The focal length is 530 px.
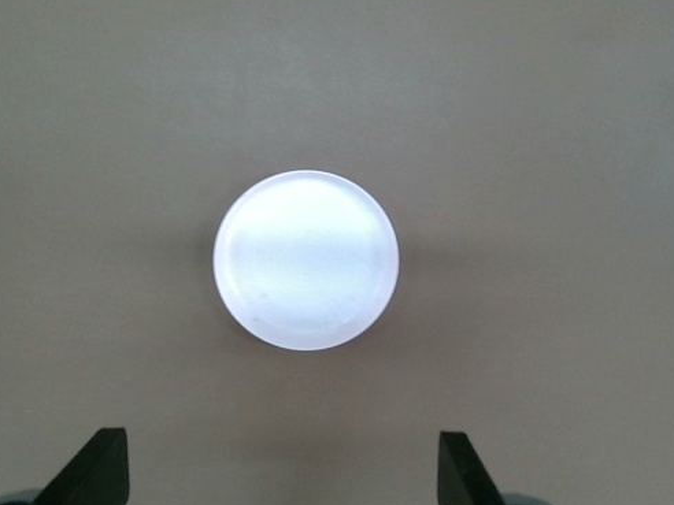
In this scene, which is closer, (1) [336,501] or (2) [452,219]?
(2) [452,219]

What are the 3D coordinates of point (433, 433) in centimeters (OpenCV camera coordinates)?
(10.7, 20.1, 59.1)

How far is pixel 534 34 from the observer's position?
0.523 metres

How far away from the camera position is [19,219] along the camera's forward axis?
52.5cm

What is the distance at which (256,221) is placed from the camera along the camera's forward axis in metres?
0.538

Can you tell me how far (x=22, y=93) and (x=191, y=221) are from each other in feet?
0.666

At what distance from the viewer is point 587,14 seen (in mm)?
523

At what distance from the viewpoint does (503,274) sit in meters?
0.565

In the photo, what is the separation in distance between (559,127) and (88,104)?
47.1 cm

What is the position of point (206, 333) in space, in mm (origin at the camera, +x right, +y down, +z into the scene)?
(-139, 86, 558)

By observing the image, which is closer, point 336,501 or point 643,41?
point 643,41

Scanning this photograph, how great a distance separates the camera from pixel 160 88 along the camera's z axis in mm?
512

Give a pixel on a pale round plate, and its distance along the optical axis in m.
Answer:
(306, 257), 0.548 m

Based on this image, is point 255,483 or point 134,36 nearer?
point 134,36

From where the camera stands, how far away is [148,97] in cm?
51.3

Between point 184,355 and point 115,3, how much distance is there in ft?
1.170

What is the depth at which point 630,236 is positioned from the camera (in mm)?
566

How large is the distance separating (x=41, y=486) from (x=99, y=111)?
416 millimetres
